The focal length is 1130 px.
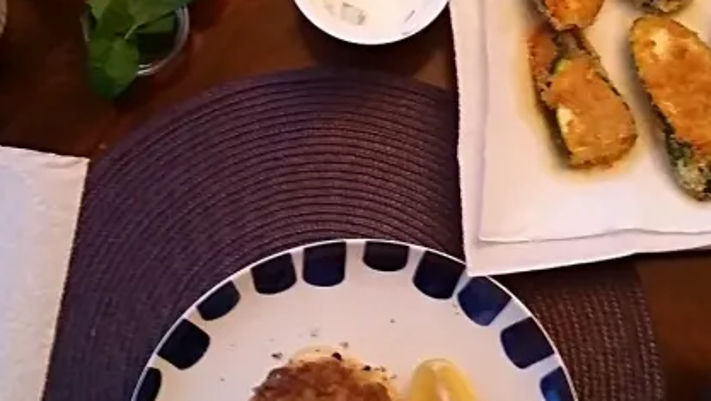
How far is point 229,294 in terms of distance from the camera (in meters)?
0.86

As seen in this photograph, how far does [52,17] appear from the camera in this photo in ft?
2.92

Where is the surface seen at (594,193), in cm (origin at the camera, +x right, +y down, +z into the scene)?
(18, -1, 87)

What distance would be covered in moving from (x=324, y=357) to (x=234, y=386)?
75 mm

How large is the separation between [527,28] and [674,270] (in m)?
0.22

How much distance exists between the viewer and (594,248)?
0.87 m

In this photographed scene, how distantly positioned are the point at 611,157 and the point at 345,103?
8.3 inches

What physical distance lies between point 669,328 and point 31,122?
52 cm

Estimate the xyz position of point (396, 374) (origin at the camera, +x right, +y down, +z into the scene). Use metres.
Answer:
(0.03, 0.13, 0.88)

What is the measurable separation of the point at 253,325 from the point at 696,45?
412 mm

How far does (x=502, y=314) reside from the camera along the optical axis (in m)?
0.86

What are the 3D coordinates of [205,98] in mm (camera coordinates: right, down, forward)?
(-118, -81, 889)

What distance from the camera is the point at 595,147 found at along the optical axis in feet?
2.83

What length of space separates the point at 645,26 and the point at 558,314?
238 millimetres

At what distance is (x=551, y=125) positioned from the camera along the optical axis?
88 cm

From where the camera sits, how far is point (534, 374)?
2.83 feet

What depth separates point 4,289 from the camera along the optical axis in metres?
0.87

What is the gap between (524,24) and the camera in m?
0.89
